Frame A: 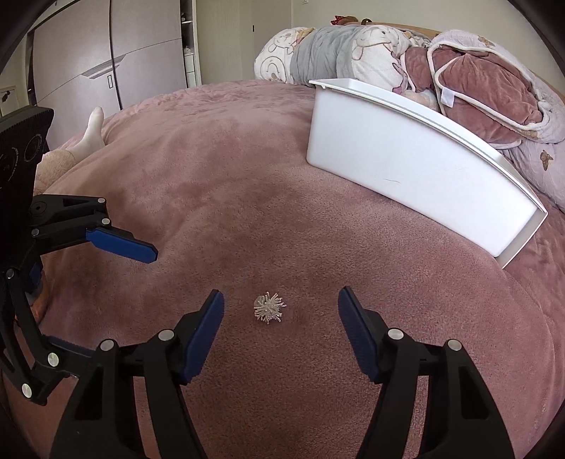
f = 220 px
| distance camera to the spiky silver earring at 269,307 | 13.4 cm |
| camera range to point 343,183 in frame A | 22.4 cm |
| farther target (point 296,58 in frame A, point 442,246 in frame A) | Point 296,58 in frame A |
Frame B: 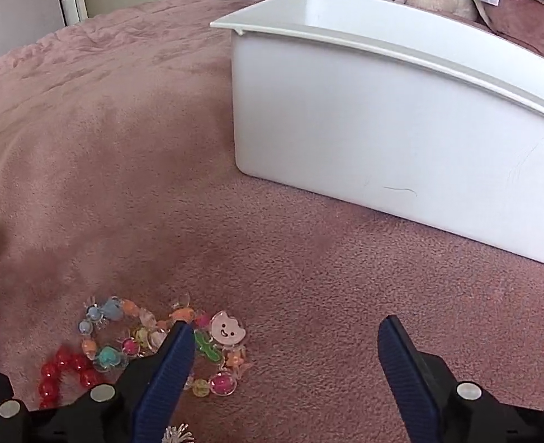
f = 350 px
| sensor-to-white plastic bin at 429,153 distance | 15.4 cm |
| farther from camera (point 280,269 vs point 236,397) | Point 280,269 |
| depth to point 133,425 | 6.5 cm |
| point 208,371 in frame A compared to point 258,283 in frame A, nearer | Point 208,371 in frame A |
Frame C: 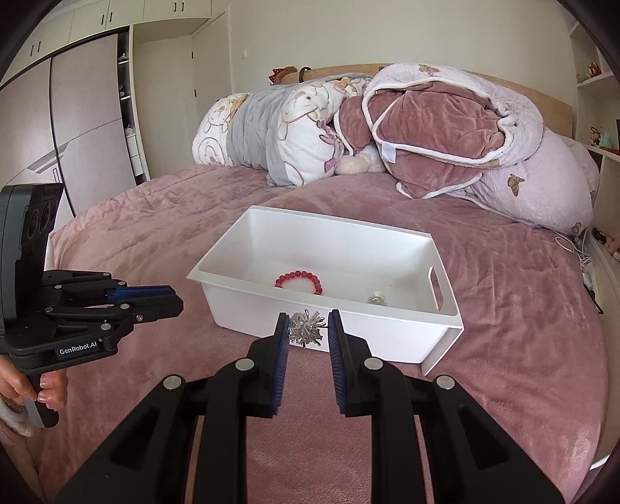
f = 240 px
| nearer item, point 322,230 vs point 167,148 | Point 322,230 |
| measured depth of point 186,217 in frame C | 59.2 cm |
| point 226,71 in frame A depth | 213.7 cm |
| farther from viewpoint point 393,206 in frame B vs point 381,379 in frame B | Point 393,206 in frame B |
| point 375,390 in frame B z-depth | 12.6 cm |
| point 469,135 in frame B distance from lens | 13.8 cm |
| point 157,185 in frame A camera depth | 19.5 cm |
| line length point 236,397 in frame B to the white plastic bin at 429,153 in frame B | 14.3 cm |
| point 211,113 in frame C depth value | 104.6 cm |
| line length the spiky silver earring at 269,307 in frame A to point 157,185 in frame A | 16.8 cm |
